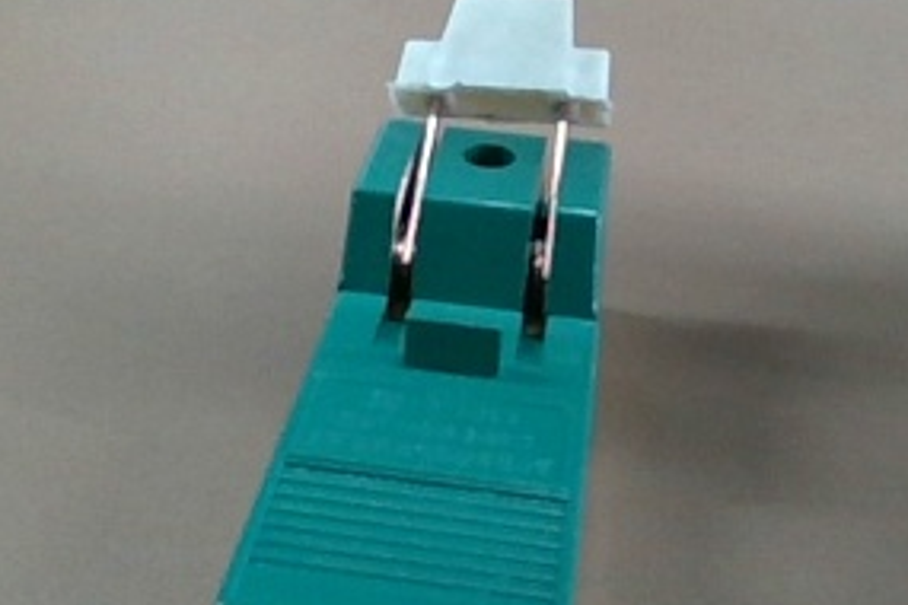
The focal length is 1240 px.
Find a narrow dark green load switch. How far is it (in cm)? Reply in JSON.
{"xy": [396, 597], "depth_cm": 15.0}
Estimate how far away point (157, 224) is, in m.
0.275
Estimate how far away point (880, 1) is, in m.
0.428
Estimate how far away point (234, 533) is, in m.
0.198
